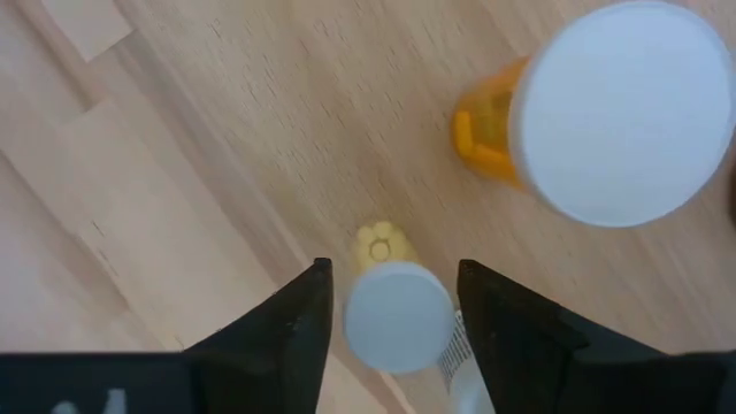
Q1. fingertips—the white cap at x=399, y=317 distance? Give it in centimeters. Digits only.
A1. 2

